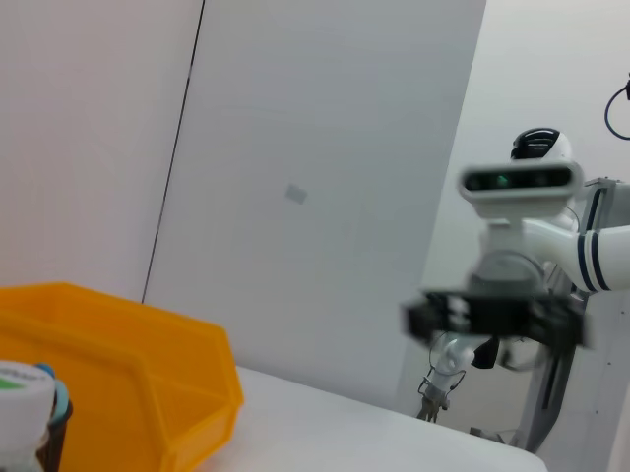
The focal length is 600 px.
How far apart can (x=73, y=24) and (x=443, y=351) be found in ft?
5.66

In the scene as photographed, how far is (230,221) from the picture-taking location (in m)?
0.89

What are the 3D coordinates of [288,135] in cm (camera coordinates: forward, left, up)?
(86.6, 2.9, 15.0)

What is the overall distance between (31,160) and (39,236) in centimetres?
8.7

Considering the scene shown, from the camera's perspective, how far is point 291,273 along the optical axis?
86.9 centimetres

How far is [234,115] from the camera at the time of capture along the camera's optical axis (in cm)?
88.0

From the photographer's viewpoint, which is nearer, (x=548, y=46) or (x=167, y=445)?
(x=167, y=445)

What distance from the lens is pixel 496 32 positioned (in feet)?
8.11

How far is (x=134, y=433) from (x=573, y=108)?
2413mm

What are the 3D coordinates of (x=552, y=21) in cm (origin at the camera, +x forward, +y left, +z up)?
(243.4, -98.0, 87.6)

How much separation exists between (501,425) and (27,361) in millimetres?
2322

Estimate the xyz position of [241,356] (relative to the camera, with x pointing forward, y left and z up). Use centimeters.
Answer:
(88.4, 9.9, -17.4)

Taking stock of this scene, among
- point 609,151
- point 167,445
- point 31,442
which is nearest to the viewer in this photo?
point 31,442

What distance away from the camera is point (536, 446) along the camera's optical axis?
202.0 centimetres

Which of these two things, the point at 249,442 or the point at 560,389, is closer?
the point at 249,442

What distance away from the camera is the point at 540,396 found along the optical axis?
2.06 m

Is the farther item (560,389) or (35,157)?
(560,389)

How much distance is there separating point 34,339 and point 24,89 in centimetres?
26.0

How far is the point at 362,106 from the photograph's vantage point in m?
0.85

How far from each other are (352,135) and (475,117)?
179.1 cm

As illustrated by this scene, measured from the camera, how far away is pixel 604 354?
1904 mm

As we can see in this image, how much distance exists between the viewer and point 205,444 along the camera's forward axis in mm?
488

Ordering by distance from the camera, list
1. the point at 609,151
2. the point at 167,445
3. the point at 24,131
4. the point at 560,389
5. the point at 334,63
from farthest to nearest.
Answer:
the point at 609,151, the point at 560,389, the point at 334,63, the point at 24,131, the point at 167,445
